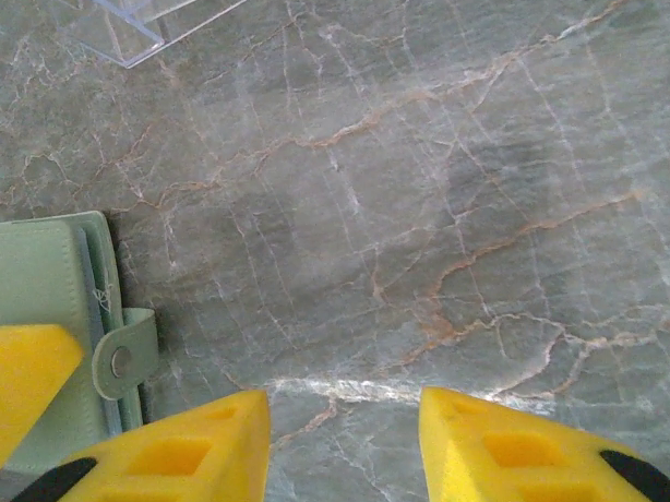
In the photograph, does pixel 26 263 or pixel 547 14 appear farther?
pixel 26 263

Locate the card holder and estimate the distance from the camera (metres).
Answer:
[42, 315], 0.168 metres

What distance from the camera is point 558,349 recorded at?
126 millimetres

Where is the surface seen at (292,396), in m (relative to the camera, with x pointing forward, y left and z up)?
(0.160, 0.016, -0.055)

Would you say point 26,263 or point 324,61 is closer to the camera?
point 324,61

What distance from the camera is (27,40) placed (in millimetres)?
178

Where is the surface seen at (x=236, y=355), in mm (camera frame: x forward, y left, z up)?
(166, 38, -40)

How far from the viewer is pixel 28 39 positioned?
17.8cm

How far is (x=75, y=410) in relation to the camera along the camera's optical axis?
17.6 centimetres

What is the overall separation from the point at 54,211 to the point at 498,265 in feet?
0.605

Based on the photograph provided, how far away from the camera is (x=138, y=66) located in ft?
0.531

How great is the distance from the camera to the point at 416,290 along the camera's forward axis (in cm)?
13.8

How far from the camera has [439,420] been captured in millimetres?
76

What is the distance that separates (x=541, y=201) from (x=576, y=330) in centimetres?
3.9

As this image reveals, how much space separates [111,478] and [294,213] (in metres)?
0.101

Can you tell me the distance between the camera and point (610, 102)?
4.43 inches

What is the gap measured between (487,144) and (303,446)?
12.6cm
